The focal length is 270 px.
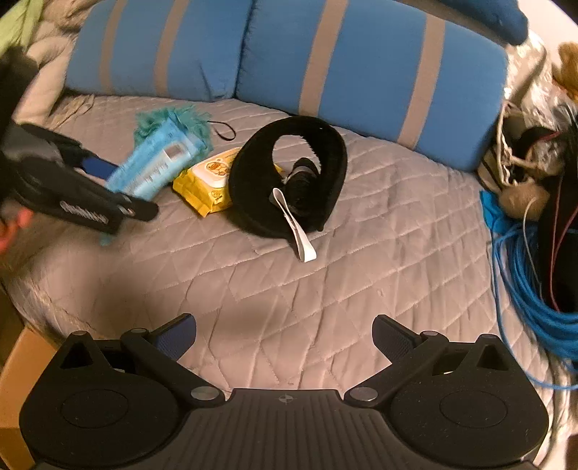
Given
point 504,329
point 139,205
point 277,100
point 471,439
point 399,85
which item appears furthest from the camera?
point 277,100

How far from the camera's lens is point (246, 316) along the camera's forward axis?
257mm

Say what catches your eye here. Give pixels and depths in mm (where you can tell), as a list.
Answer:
- cardboard box [14, 380]
- yellow wipes pack [208, 181]: 322 mm
- black neck pillow [253, 192]: 315 mm
- white strap [298, 228]: 305 mm

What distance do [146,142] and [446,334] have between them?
0.377 metres

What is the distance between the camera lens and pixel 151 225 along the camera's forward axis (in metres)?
0.316

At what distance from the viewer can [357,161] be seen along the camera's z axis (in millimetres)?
453

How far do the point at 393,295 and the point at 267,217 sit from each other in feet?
0.554

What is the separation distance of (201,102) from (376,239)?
527 mm

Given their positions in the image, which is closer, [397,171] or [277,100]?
[397,171]

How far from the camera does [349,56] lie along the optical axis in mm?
431

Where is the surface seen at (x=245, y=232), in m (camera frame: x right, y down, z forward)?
(-0.049, -0.023, 0.325)

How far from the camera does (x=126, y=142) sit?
0.436 m

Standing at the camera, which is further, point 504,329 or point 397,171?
point 397,171

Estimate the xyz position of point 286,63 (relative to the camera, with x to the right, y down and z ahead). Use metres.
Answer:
(0.001, -0.400, 0.479)

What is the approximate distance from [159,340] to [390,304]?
25.1 centimetres

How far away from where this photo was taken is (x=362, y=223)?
1.159 ft

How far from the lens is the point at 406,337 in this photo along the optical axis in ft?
0.317

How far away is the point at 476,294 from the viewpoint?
0.300 m
